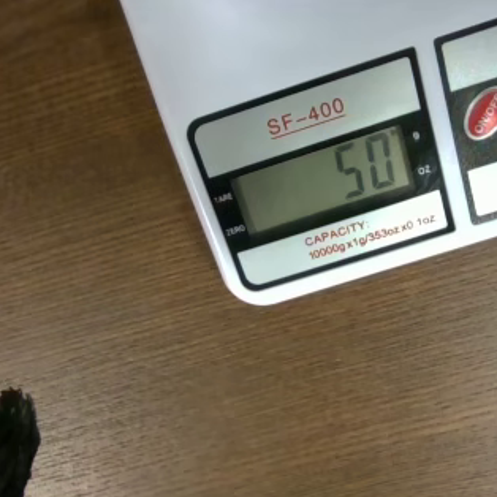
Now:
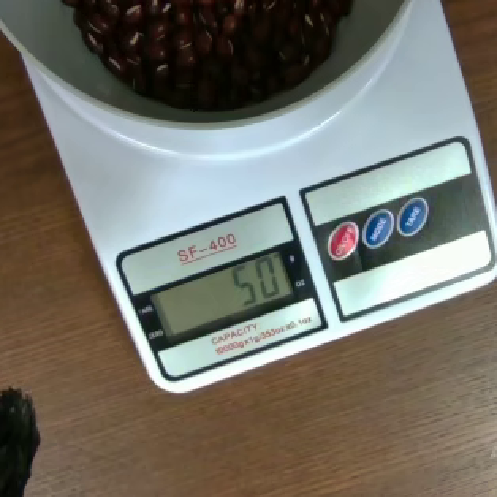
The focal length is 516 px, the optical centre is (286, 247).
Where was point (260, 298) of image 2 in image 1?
[369, 189]
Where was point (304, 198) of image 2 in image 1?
[440, 51]
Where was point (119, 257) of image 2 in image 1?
[192, 126]
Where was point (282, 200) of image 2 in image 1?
[410, 53]
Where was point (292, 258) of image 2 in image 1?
[416, 136]
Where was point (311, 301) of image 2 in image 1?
[436, 195]
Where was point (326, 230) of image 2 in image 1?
[466, 97]
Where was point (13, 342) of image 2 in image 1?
[62, 237]
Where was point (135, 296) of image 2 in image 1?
[210, 180]
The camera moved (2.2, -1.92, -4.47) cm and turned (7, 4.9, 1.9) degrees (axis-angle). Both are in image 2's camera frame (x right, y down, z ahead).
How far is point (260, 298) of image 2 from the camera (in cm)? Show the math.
Match in image 1: (369, 189)
Lens distortion: small
Corrected for the turn = (369, 189) rotated by (-7, -4.9, -1.9) degrees = (323, 251)
Parallax in x = 323 - 260 = 63 px
Pixels from centre = 323 - 286 = 37 px
Depth = (focal length * move right - pixels from centre * move ahead) / parallax = (516 * 2.2 - 37 * (-4.47)) / 63 = (1135.2 - (-165.39)) / 63 = 1300.59 / 63 = 20.6 cm
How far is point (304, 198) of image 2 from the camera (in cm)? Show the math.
Match in image 1: (440, 51)
Lens distortion: small
Corrected for the turn = (440, 51) rotated by (-7, -4.9, -1.9) degrees = (383, 120)
Parallax in x = 383 - 304 = 79 px
Pixels from centre = 383 - 286 = 97 px
Depth = (focal length * move right - pixels from centre * move ahead) / parallax = (516 * 2.2 - 97 * (-4.47)) / 79 = (1135.2 - (-433.59)) / 79 = 1568.79 / 79 = 19.9 cm
